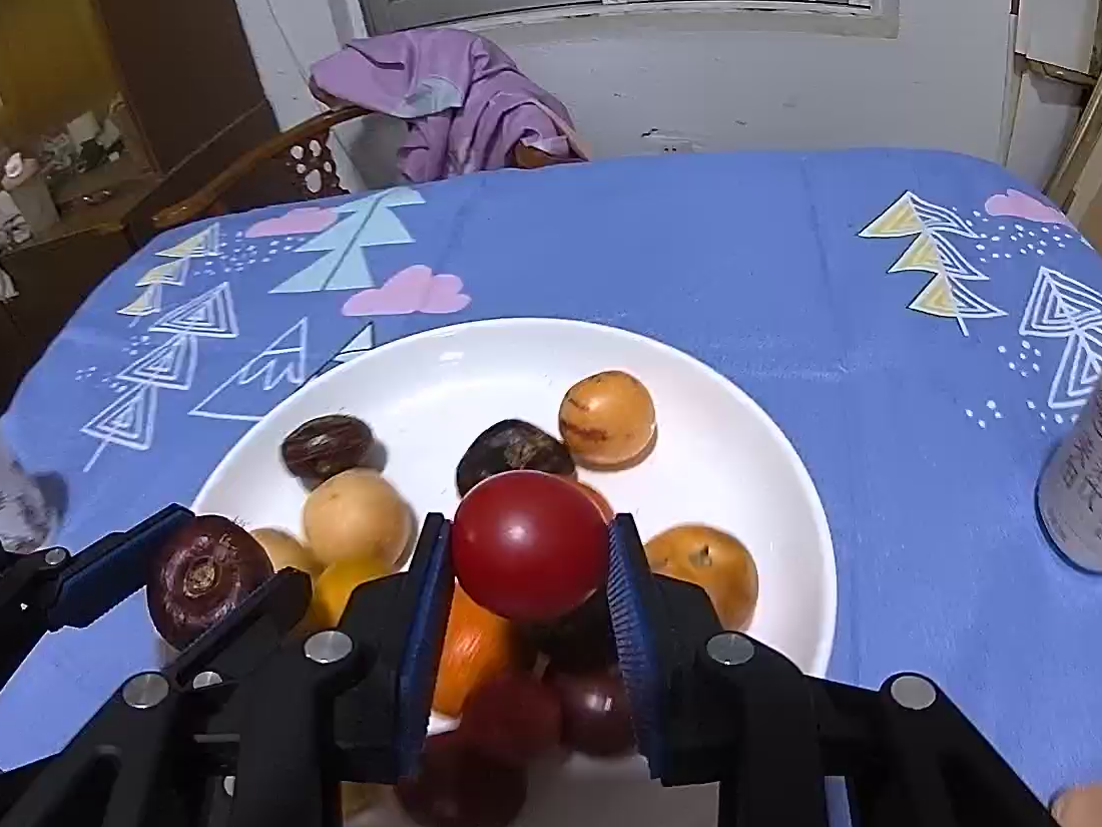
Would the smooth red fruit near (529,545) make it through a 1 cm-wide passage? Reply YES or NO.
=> NO
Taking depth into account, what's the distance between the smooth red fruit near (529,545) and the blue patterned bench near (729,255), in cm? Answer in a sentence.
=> Measured point to point, the smooth red fruit near (529,545) and the blue patterned bench near (729,255) are 30.5 cm apart.
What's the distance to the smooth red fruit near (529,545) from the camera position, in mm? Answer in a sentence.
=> Measured from the camera, the smooth red fruit near (529,545) is 109 mm away.
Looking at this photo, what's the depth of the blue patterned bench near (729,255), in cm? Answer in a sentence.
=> The camera is separated from the blue patterned bench near (729,255) by 36.7 cm.
